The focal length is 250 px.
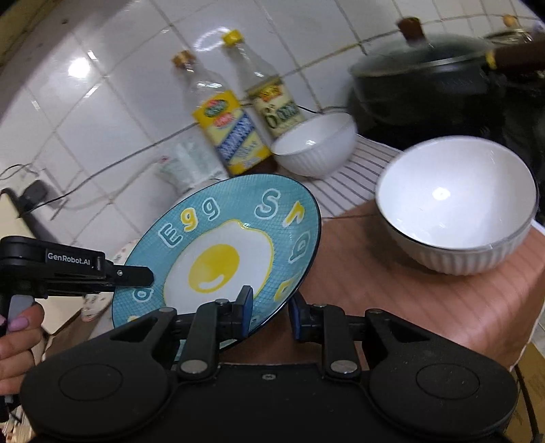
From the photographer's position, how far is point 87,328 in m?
0.386

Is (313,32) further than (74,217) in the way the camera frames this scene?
No

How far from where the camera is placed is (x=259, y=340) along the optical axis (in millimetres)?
192

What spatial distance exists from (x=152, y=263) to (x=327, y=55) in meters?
0.462

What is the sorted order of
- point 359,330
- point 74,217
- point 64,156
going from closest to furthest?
point 359,330
point 64,156
point 74,217

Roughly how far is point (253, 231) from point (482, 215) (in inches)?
7.39

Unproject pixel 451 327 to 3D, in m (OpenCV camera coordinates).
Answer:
(0.115, 0.059, 0.119)

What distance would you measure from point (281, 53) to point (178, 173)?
290 mm

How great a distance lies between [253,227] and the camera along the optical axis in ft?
0.677

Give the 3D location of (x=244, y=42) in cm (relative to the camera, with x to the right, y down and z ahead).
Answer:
(-3.9, -30.8, 31.8)

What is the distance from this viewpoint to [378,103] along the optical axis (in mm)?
279

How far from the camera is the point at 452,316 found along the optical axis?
0.124 meters

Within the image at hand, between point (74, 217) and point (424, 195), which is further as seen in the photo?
point (74, 217)

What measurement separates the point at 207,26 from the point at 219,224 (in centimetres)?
37.0

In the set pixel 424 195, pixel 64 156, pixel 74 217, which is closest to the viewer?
pixel 424 195

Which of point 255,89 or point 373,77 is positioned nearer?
point 373,77

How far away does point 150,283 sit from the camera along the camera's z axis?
19.2 centimetres

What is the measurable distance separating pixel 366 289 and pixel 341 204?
0.117 m

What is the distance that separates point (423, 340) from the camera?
2.51 inches

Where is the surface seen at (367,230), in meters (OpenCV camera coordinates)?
(0.091, -0.003, 0.220)

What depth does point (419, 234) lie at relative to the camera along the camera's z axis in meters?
0.161

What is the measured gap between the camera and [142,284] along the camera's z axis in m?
0.183

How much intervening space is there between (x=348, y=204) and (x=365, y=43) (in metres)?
0.389
